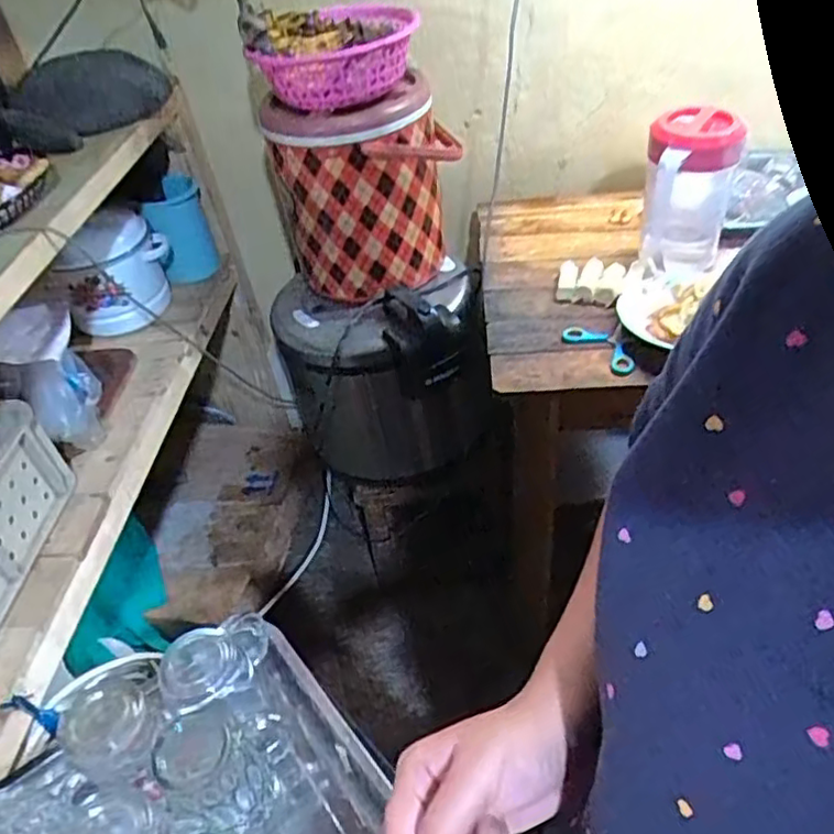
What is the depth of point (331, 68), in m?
1.055
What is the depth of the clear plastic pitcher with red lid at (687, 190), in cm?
102.1
